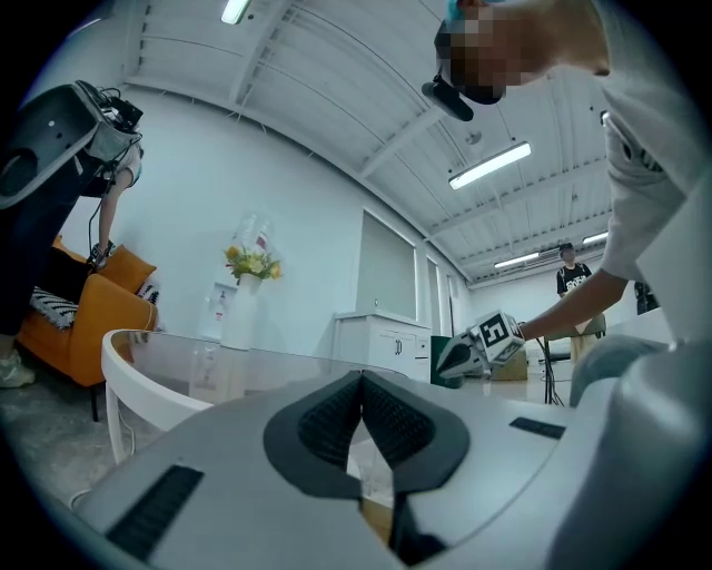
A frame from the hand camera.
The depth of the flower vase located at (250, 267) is 49 cm.
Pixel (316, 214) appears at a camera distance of 173 cm.
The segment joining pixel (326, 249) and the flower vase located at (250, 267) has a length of 127 cm.
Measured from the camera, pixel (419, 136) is 165 cm away.
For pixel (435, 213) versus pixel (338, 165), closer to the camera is pixel (338, 165).
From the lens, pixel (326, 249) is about 171 cm away.
